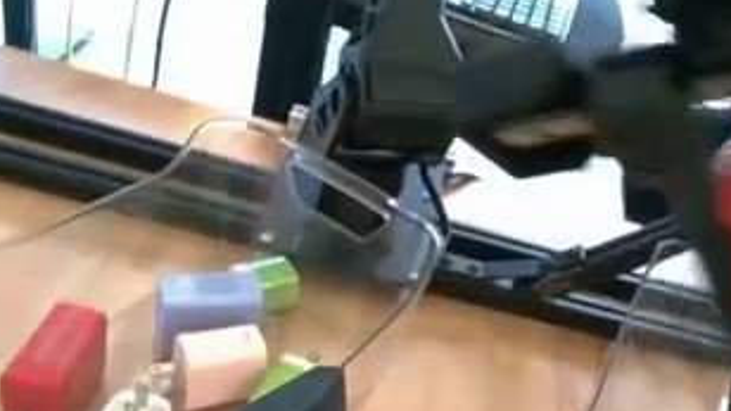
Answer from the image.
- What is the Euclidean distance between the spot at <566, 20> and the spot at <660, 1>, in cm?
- 68.9 centimeters.
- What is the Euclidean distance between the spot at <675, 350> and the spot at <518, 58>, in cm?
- 41.5 centimeters.
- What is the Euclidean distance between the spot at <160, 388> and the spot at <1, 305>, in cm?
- 11.6 centimeters.
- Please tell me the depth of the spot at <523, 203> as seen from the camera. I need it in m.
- 0.691 meters.
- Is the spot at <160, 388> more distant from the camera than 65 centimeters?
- No.
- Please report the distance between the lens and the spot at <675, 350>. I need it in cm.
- 56.2 centimeters.
